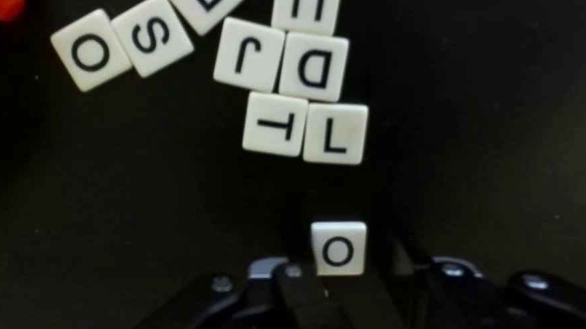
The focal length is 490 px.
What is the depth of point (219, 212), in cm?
16.8
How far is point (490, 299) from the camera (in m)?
0.108
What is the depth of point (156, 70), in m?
0.153
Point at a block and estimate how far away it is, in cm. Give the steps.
Location: (148, 25)
Endpoints: (125, 50), (179, 20)
Span in the image = sqrt((179 - 125)^2 + (50 - 20)^2) = 62 px
Real span ≈ 1.9 cm
Depth = focal length * real span / span in the image = 490 * 1.9 / 62 = 15.0 cm
